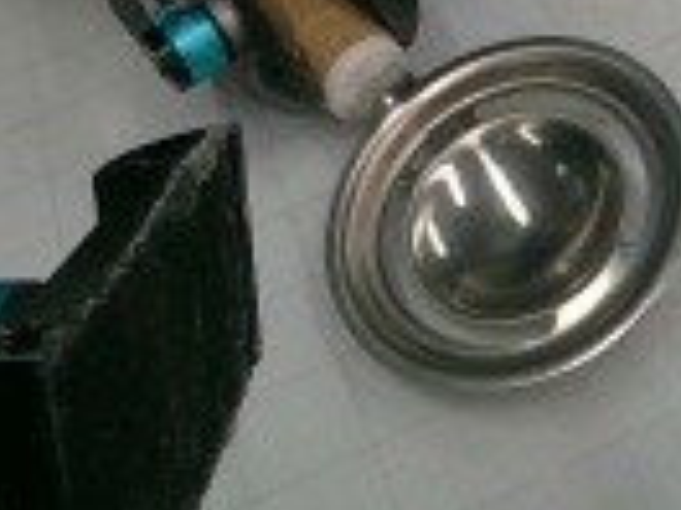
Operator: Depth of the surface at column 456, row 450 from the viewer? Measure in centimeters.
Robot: 19.8 cm.
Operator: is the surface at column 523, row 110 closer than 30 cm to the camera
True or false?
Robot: True.
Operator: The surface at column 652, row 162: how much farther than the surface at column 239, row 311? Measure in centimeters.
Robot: 8.6 cm.
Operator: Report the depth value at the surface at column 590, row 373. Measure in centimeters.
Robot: 19.8 cm.
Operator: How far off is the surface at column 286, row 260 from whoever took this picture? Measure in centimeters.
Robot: 23.3 cm.
